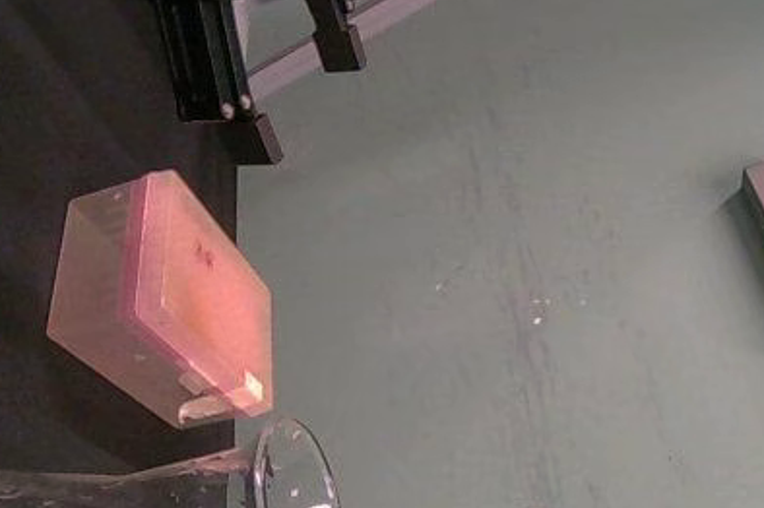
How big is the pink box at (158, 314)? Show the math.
True span ≈ 12.6 cm
Opposite edges: (155, 173), (161, 417)
Apparent span = sqrt((161 - 155)^2 + (417 - 173)^2) = 244 px
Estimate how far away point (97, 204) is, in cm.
36.3
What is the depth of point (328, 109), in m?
1.112
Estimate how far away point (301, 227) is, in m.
1.008
